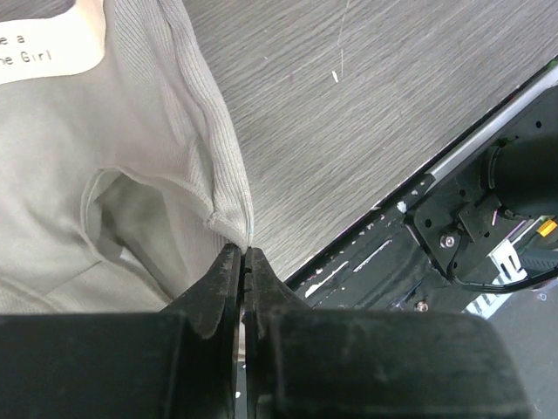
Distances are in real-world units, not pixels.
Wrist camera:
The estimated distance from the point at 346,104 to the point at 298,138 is 0.047 m.
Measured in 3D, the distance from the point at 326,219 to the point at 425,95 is 0.132 m.
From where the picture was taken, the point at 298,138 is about 0.271 m away.
